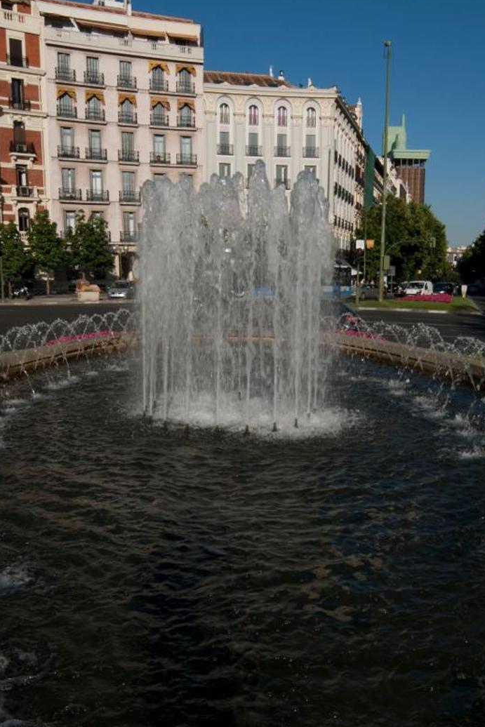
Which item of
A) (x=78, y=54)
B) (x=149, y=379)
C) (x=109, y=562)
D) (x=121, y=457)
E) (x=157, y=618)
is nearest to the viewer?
(x=157, y=618)

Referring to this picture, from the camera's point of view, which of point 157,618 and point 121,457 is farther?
point 121,457

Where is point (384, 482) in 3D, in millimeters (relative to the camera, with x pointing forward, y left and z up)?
(8600, -1634, -1368)

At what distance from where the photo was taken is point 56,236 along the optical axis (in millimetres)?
51253

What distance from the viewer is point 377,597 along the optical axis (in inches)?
222

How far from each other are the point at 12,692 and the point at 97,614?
1.02 metres

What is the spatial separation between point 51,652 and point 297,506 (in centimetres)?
340

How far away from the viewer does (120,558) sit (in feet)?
21.0

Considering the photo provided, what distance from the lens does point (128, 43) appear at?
6045 centimetres

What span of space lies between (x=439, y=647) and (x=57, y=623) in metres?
2.65

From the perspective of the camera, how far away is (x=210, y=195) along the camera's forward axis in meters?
14.5

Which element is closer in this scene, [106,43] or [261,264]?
[261,264]

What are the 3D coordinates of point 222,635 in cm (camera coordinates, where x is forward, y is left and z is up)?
(510, 14, -188)

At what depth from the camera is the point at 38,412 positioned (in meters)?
12.7

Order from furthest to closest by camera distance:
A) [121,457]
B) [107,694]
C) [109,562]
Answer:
1. [121,457]
2. [109,562]
3. [107,694]

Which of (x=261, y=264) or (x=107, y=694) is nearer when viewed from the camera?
(x=107, y=694)

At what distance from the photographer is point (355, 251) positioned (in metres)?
67.1

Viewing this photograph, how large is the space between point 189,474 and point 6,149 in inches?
1996

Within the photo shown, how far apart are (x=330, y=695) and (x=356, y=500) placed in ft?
11.9

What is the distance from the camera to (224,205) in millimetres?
14842

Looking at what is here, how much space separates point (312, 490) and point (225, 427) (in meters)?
3.28

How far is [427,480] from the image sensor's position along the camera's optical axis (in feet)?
28.7

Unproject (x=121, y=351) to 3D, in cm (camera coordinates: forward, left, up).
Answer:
(2127, 333, 28)
